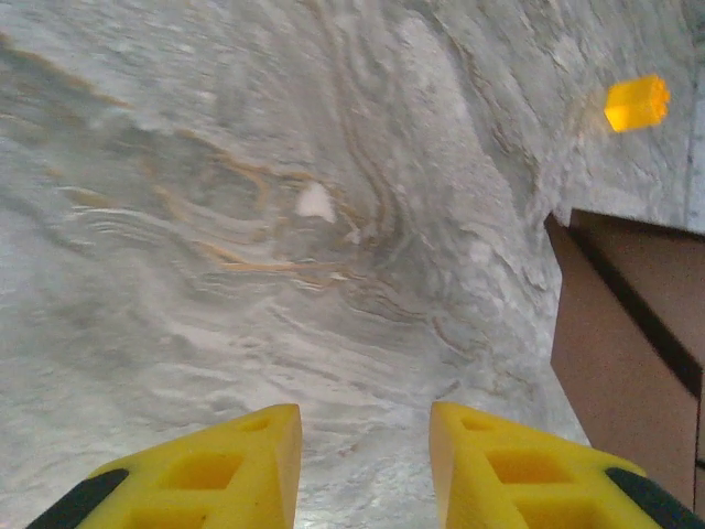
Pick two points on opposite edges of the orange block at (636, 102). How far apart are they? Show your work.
Actual size ≈ 4.8 cm
Edges: (631, 79), (642, 128)
Size in the image = √((642 - 631)² + (128 - 79)²) = 50 px
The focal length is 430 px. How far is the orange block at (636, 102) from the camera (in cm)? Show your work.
Distance = focal length · actual size / size in the image = 430 · 4.8 / 50 = 41.3 cm
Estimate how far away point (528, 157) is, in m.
0.33
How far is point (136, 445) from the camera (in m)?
0.16
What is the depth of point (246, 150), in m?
0.18
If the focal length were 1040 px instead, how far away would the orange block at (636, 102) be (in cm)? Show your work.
Distance = focal length · actual size / size in the image = 1040 · 4.8 / 50 = 99.8 cm
